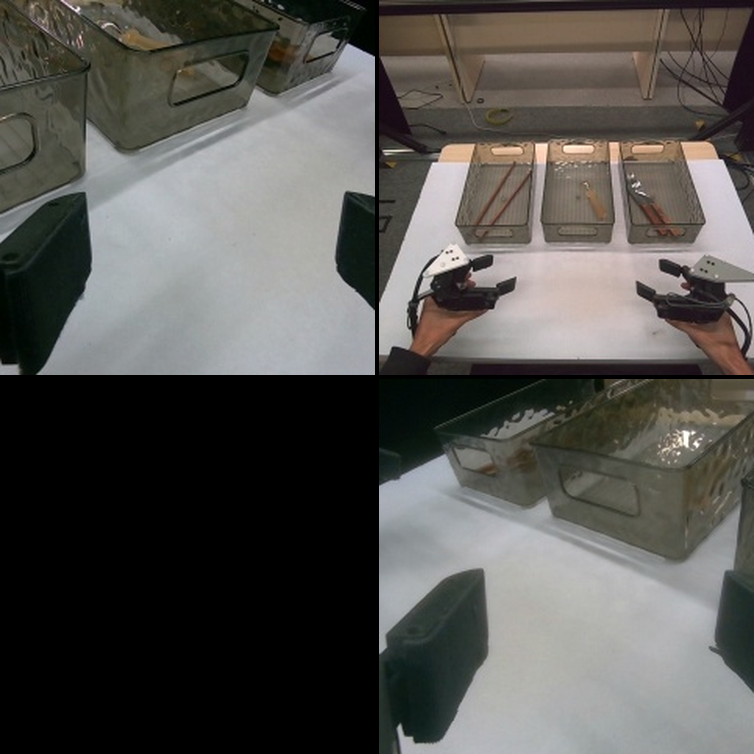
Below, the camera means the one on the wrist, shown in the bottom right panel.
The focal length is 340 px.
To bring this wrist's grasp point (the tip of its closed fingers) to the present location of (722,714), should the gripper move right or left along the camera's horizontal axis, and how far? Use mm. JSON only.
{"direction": "right", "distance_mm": 68}

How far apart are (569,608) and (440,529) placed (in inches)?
7.93

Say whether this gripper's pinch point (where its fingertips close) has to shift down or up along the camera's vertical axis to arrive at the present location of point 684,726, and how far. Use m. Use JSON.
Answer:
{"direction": "down", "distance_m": 0.073}

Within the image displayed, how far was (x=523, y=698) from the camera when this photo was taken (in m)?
0.198

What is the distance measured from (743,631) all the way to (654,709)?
0.360ft

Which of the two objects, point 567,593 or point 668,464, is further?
point 668,464

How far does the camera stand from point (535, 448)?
0.968 ft

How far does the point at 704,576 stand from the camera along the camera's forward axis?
9.46 inches

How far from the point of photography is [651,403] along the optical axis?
0.417m

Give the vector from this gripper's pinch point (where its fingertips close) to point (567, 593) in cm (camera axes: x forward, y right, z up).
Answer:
(14.5, -1.0, -1.4)

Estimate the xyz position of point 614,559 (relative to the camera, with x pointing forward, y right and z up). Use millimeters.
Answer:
(275, 39, 6)

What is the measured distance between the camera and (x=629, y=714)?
7.02 inches

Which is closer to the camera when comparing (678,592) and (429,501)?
(678,592)

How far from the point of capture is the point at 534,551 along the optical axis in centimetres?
30.7

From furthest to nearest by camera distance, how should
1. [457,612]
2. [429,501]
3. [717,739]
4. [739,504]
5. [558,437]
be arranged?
[429,501] > [558,437] > [739,504] > [717,739] > [457,612]

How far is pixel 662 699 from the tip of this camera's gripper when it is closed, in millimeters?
102

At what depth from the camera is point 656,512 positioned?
0.775 ft

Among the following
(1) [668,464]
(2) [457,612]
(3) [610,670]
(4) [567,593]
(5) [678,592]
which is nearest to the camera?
(2) [457,612]

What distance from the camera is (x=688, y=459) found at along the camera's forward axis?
37.7cm

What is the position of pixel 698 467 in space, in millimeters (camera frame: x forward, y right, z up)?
(216, 85, 64)

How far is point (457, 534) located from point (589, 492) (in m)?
0.146

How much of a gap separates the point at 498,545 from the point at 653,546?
0.147 meters

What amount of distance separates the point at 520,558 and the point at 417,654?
242mm

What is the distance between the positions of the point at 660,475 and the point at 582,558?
99 mm

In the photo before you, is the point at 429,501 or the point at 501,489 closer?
the point at 501,489

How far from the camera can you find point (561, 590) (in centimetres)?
26.1

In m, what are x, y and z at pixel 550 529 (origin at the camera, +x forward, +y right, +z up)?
(0.328, -0.016, 0.035)
